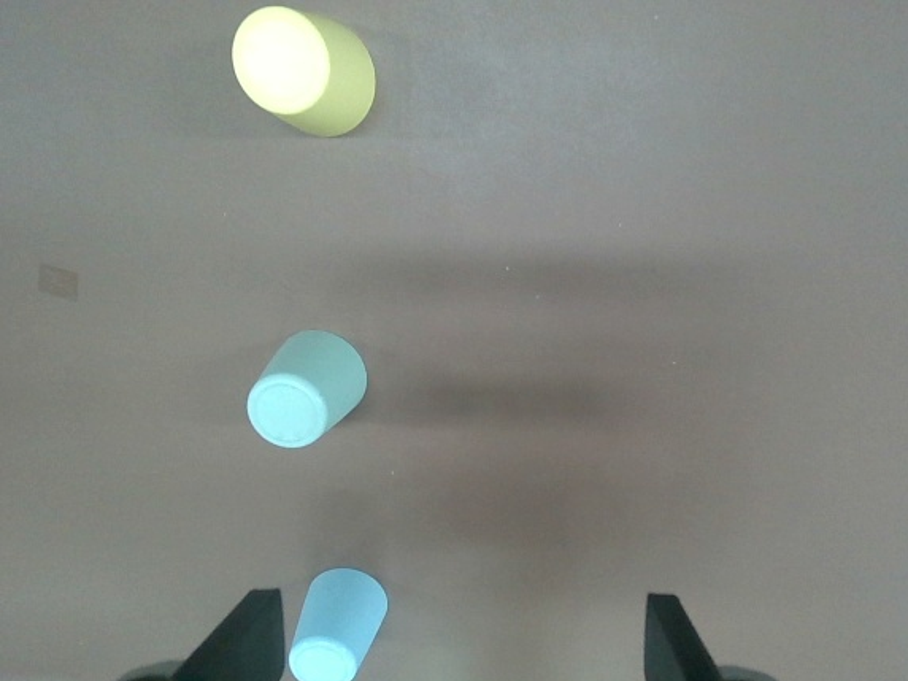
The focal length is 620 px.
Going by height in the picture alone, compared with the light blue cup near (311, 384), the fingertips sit lower.
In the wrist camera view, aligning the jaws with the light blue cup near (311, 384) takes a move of 122 millimetres to the left and 29 millimetres up.
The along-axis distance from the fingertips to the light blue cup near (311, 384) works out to 258 millimetres.
